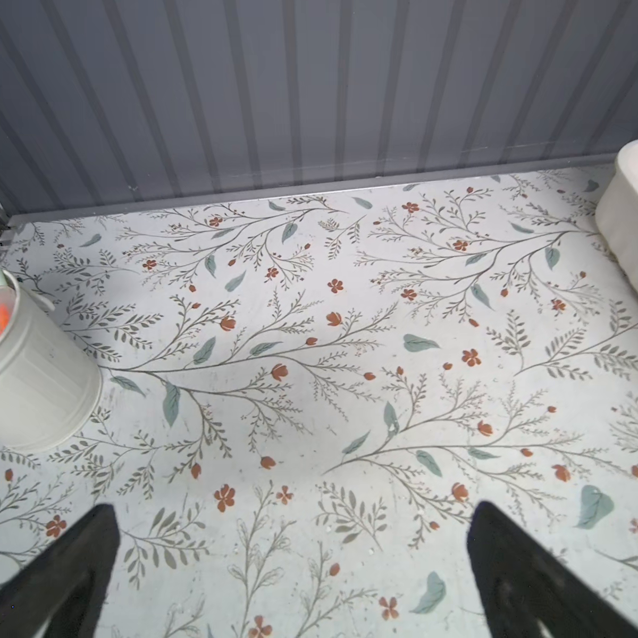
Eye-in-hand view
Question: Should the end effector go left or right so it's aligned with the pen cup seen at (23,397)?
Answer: Going by the photo, left.

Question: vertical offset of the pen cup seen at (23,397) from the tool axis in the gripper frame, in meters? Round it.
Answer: The gripper should go 0.07 m down.

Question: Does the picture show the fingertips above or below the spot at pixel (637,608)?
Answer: In the picture, the fingertips are above the spot at pixel (637,608).

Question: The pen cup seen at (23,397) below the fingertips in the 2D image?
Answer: No.

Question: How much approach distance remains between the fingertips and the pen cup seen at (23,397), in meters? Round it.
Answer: 0.14 m in the pointing direction.

